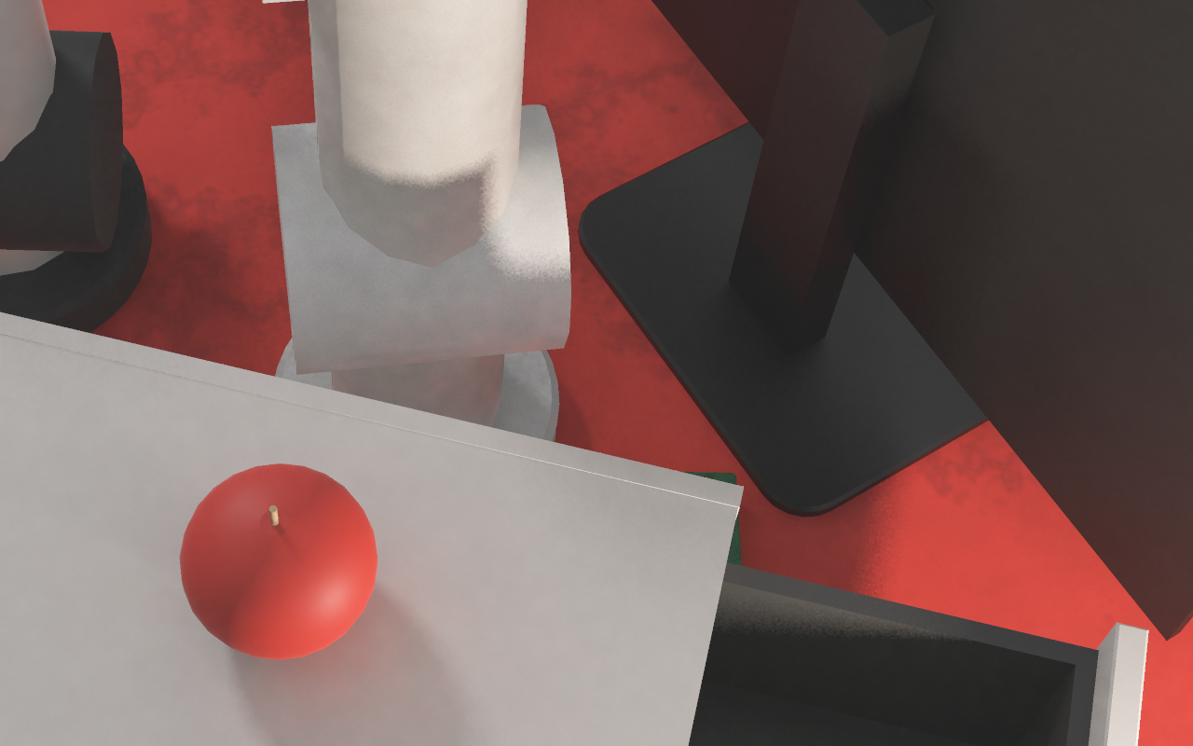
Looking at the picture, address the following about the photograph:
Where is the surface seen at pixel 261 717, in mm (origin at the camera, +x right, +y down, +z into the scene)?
(-114, 117, 724)

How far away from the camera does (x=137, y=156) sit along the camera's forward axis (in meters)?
1.17

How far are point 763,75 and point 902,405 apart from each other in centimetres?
19.1

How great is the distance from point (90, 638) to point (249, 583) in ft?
0.26

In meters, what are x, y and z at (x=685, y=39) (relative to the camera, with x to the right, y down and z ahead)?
(0.047, -0.175, 1.119)

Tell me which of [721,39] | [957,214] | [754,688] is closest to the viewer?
[754,688]

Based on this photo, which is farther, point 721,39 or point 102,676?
point 721,39

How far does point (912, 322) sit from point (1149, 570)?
0.17m

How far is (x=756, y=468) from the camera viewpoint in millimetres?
1091

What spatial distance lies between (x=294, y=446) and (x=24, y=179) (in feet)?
0.99

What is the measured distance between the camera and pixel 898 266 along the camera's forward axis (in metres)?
1.03

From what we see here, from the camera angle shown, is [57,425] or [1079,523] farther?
[1079,523]

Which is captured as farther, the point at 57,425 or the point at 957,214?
the point at 957,214

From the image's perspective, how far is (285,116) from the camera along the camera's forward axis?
1.19 m

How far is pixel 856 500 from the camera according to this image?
3.601 ft

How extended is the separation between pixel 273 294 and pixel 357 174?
0.29 meters

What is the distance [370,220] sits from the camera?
87.4 cm

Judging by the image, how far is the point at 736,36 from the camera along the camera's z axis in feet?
3.50

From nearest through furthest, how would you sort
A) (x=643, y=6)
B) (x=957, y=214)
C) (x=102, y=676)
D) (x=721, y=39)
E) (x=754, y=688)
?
1. (x=102, y=676)
2. (x=754, y=688)
3. (x=957, y=214)
4. (x=721, y=39)
5. (x=643, y=6)

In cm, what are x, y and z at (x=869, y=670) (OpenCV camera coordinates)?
(10.8, 11.8, 84.0)

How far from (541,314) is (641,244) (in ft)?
0.81

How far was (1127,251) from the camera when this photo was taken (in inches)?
33.81

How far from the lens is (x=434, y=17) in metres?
0.77
